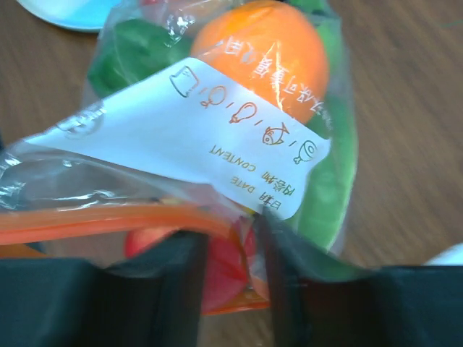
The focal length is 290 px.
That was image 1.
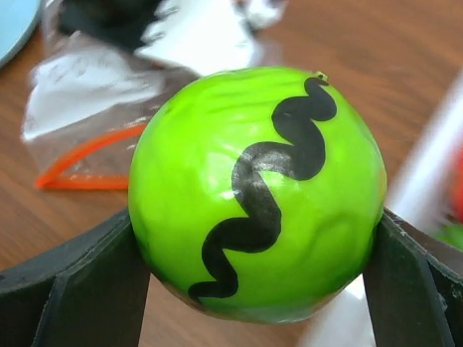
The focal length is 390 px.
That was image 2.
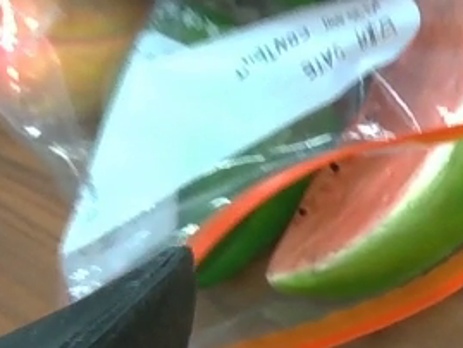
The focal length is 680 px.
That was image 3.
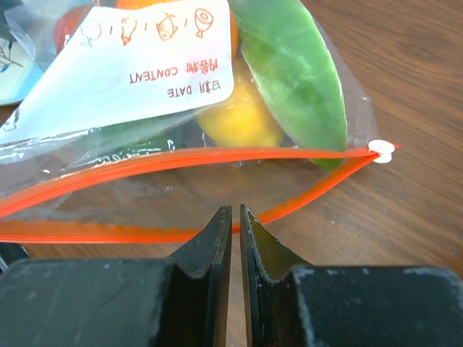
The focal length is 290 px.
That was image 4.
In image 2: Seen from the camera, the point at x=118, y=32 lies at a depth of 26.8 cm.
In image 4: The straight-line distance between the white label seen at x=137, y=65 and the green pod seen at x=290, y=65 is 10.2 cm.
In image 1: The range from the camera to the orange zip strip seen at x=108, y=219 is 9.8 cm.
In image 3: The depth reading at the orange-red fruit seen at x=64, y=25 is 24.4 cm.
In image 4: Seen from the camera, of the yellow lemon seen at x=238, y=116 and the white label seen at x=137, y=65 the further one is the yellow lemon.
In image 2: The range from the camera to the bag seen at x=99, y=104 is 32.5 cm.
